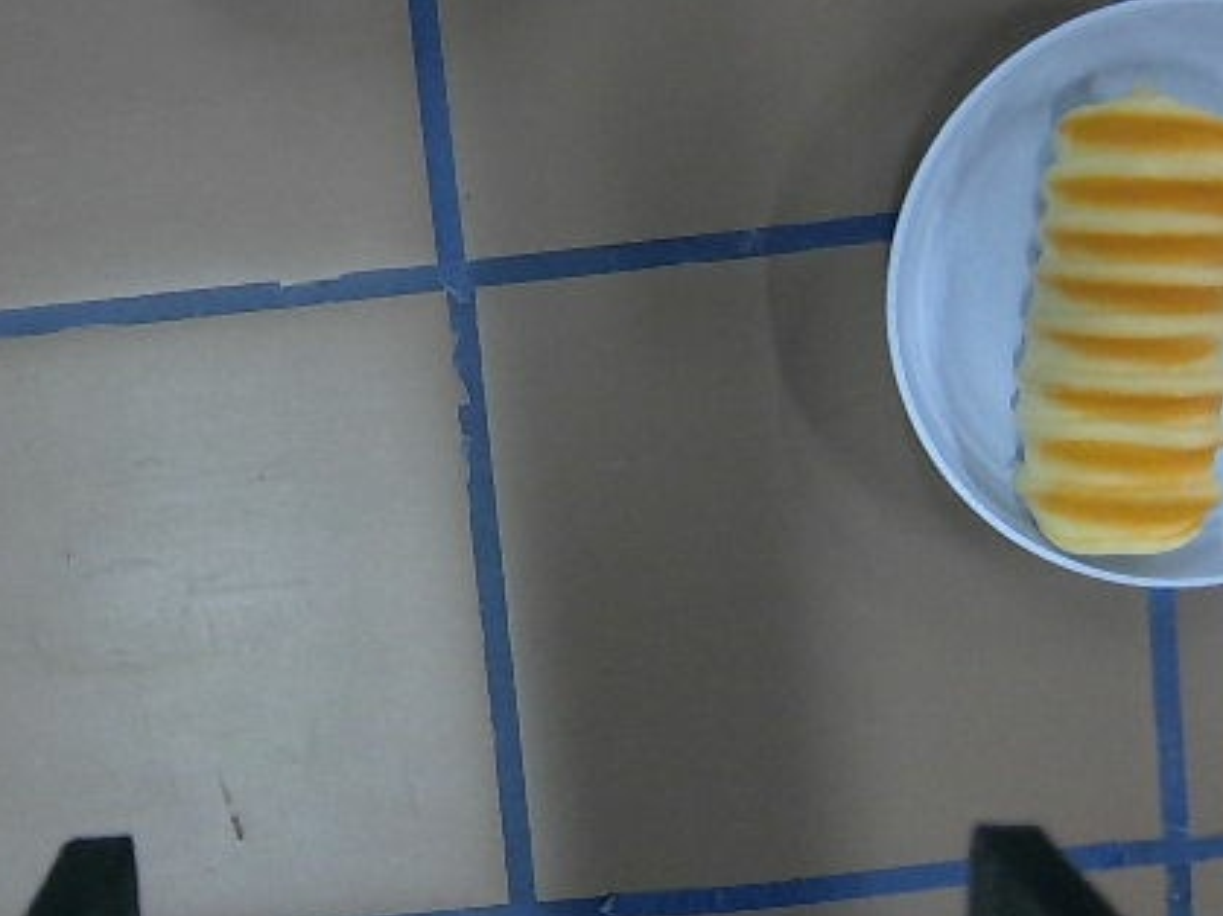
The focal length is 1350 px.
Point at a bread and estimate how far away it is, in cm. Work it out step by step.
Location: (1122, 380)
Endpoints: (1116, 552), (1145, 98)
Span in pixels = √((1145 − 1116)² + (552 − 98)²) = 455 px
True span ≈ 14.8 cm
Distance from the camera = focal length × true span / span in pixels = 1350 × 14.8 / 455 = 43.9 cm
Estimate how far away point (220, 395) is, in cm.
48.5
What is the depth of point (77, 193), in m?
0.48
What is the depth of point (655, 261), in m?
0.48
